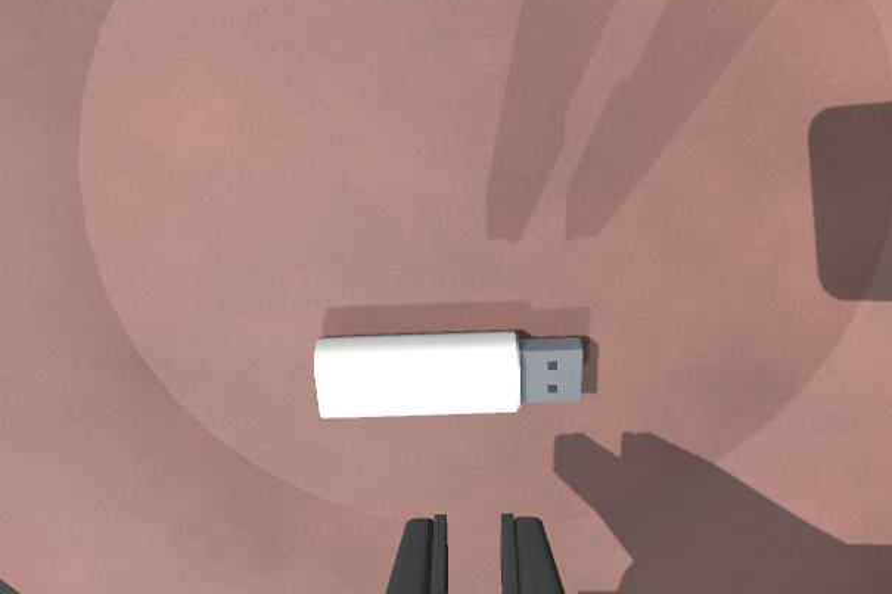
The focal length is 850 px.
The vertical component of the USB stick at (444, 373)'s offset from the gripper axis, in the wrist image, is 0.5 centimetres up.
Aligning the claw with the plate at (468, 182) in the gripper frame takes 0.1 centimetres left and 3.9 centimetres up.
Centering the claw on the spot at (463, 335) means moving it 0.2 centimetres left and 1.0 centimetres up.
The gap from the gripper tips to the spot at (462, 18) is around 8.2 centimetres.
